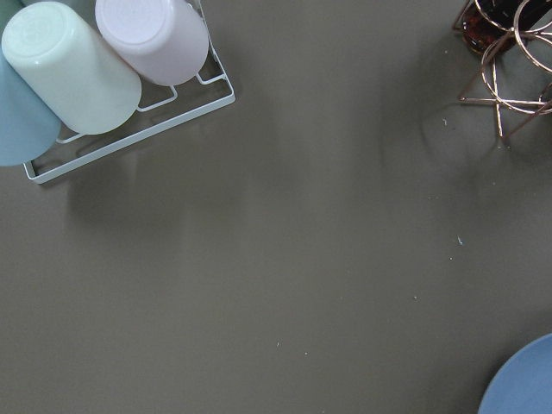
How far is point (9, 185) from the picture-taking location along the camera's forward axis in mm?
415

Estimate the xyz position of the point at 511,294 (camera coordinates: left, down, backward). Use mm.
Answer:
(-224, 81, -380)

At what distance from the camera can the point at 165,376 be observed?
367mm

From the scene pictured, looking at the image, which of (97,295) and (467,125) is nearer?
(97,295)

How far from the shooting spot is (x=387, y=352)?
0.37 meters

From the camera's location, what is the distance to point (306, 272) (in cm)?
38.8

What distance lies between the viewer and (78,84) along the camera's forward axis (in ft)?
0.96

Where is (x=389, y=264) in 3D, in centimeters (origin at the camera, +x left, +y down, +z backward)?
(-10.9, 5.3, -38.9)

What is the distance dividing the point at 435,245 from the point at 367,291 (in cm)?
8.2

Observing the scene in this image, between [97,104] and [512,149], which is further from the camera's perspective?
[512,149]

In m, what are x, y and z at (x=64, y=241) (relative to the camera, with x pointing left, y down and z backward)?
(0.211, 0.032, -0.400)

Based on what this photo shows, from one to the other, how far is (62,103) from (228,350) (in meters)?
0.25

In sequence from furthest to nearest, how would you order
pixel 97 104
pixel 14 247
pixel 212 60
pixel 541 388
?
pixel 212 60
pixel 14 247
pixel 541 388
pixel 97 104

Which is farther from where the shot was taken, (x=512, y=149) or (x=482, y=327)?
(x=512, y=149)

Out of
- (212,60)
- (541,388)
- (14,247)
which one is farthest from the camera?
(212,60)

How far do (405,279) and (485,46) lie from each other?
0.27 meters

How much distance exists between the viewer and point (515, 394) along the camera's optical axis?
351mm

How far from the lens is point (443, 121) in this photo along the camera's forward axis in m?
0.43

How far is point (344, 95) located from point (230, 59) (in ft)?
0.43

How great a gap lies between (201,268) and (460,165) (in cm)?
28.3

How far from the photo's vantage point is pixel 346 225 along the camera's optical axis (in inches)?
15.71

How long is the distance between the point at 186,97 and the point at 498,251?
14.03 inches

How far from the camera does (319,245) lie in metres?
0.39
